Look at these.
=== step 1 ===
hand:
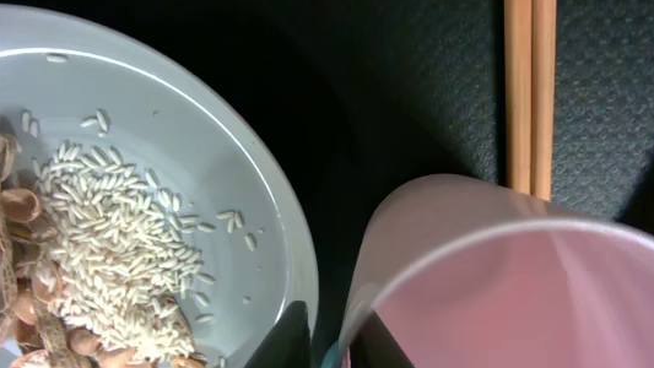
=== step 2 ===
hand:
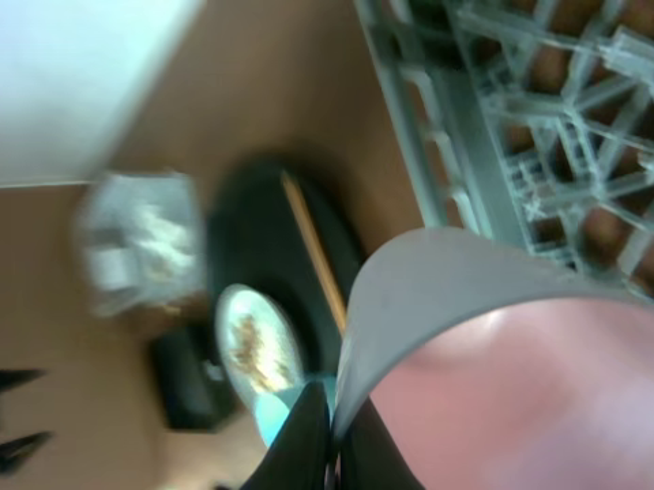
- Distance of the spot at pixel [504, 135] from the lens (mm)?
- 300 mm.
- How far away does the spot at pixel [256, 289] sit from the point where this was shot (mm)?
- 600 mm.
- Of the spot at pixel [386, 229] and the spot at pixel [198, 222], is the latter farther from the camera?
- Yep.
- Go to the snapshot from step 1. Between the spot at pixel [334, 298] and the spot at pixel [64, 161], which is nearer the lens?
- The spot at pixel [64, 161].
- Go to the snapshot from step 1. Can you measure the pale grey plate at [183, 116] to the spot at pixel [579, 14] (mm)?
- 137 mm.
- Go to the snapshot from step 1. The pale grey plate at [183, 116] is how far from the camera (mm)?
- 139 mm.
